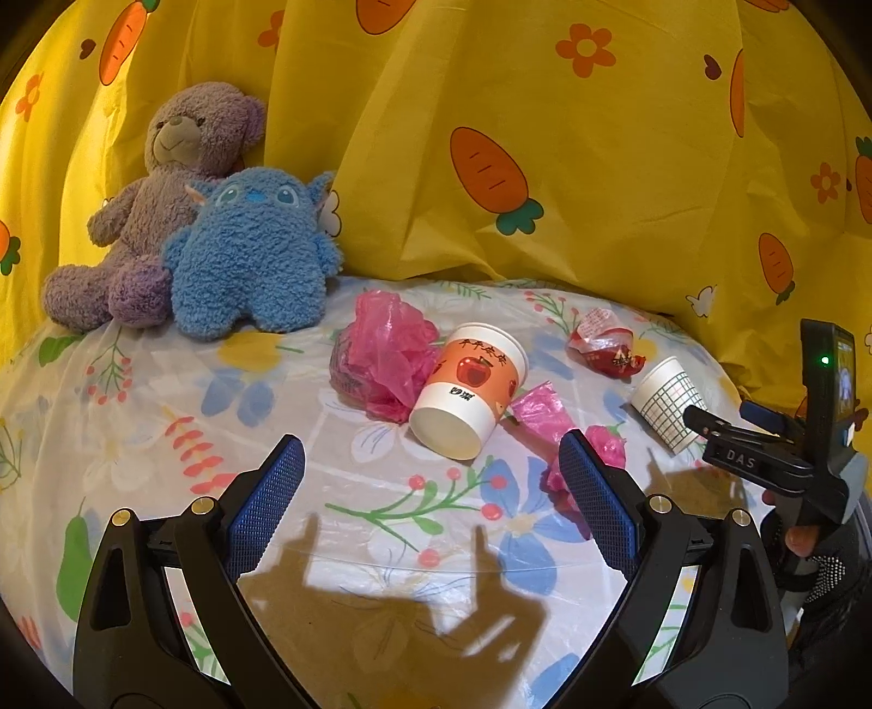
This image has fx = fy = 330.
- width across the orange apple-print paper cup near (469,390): 2 inches
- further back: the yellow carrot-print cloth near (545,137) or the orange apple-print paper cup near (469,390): the yellow carrot-print cloth
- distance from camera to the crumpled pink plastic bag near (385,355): 8 inches
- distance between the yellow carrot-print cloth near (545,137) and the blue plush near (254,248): 14 inches
